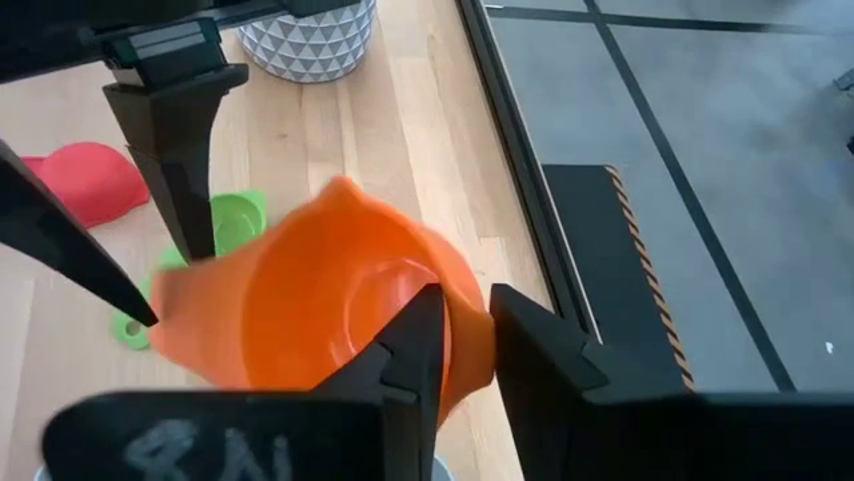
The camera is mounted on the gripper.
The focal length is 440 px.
Query: From the camera's view, if the gripper moved a little rightward, would the space between it and the orange cup get larger or smaller?
Result: Larger
Query: To centre the orange cup in the frame, would a right or left pan of the camera help?
Result: Left
